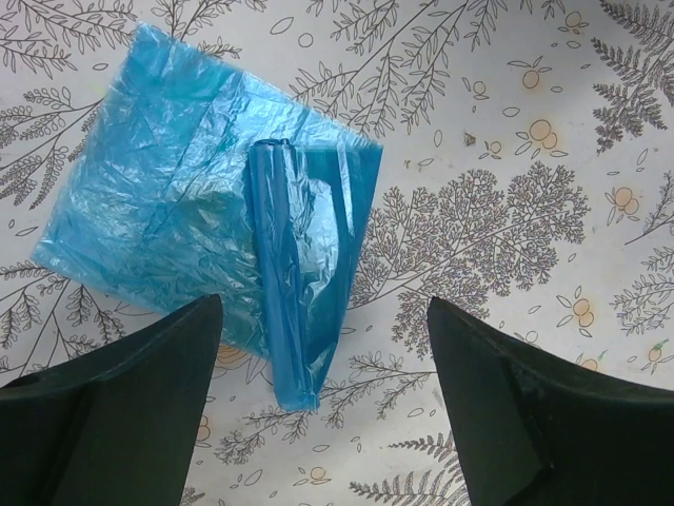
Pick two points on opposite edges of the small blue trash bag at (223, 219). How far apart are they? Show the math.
True span ≈ 12.3 cm
Edges: (83, 151), (351, 282)
Apparent span = √((351 − 83)² + (282 − 151)²) = 298 px
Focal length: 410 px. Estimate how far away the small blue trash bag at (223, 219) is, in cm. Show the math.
Distance from the camera = focal length × true span ÷ apparent span = 410 × 12.3 ÷ 298 = 16.9 cm
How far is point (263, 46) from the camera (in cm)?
17.3
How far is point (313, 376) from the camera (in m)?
0.179
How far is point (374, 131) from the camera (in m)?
0.186
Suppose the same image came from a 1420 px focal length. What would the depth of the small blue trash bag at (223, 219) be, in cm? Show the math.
Distance from the camera = focal length × true span ÷ apparent span = 1420 × 12.3 ÷ 298 = 58.6 cm
